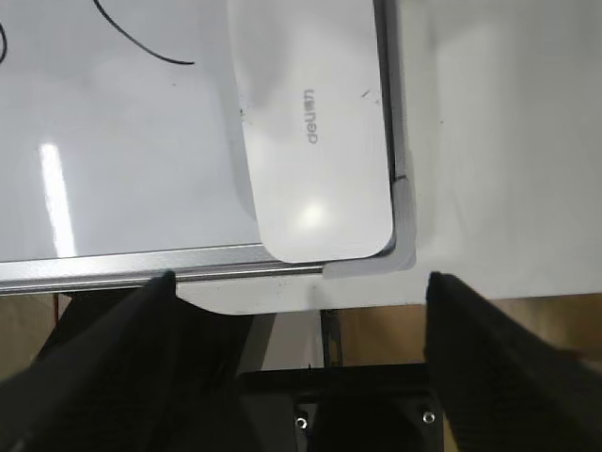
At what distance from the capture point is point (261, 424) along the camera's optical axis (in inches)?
10.82

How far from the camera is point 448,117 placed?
233mm

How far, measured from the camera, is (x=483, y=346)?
0.086 meters

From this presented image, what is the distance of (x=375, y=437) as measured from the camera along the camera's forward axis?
26.4cm

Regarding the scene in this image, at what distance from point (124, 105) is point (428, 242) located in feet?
0.568

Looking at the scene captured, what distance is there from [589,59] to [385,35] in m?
0.099

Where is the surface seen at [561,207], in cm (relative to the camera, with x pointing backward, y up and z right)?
(-23.8, 0.1, 13.2)

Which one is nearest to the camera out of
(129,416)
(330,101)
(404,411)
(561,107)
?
(129,416)

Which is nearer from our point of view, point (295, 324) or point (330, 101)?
point (330, 101)

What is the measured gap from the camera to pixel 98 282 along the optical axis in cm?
25.2

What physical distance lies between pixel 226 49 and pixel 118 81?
0.057m

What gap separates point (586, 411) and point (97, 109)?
239mm

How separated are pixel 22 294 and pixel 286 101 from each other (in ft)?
0.608

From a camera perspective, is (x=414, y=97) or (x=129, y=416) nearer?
(x=129, y=416)

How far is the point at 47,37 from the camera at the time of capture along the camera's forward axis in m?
0.233

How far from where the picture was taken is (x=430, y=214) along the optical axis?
0.243 metres

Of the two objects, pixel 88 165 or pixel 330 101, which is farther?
pixel 88 165

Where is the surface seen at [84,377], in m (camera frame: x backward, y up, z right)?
(-0.074, -0.027, -0.035)

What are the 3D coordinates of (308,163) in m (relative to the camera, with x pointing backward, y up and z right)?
(-0.203, 0.020, 0.003)

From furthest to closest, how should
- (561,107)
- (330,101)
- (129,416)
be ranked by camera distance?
(561,107) → (330,101) → (129,416)

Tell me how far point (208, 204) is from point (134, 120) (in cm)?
5.7

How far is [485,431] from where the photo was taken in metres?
0.085

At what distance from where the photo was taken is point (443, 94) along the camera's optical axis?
23.1 centimetres
